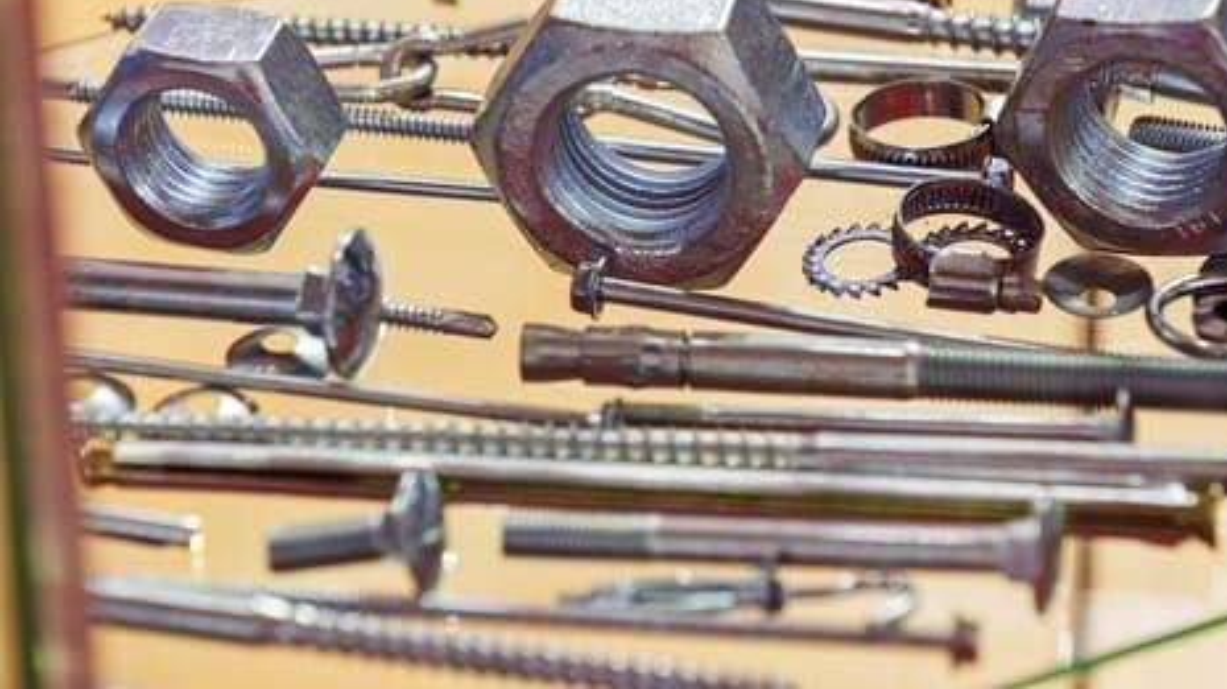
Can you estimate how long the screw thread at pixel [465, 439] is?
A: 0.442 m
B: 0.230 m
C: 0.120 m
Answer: C
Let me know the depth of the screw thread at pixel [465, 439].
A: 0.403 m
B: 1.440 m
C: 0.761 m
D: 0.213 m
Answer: C
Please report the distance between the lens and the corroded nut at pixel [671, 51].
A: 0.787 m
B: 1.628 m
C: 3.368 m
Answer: A
